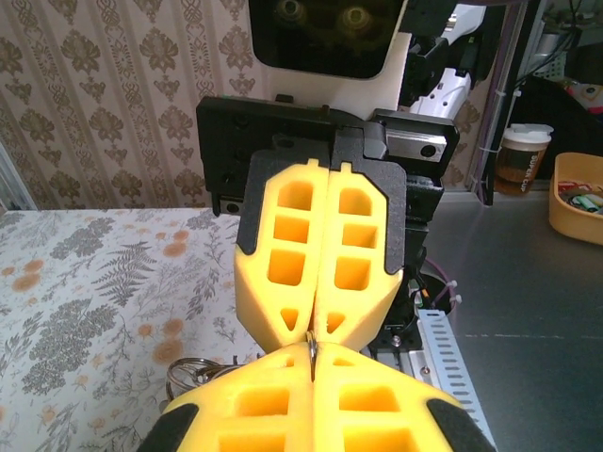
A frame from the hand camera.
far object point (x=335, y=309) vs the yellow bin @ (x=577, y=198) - The yellow bin @ (x=577, y=198).
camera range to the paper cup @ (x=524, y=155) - 28.4in.
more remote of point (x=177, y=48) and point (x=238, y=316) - Point (x=177, y=48).
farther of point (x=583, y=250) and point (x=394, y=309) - Point (x=583, y=250).
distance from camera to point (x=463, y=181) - 31.7in.
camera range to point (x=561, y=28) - 24.0in.
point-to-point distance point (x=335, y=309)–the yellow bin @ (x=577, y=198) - 32.6in.
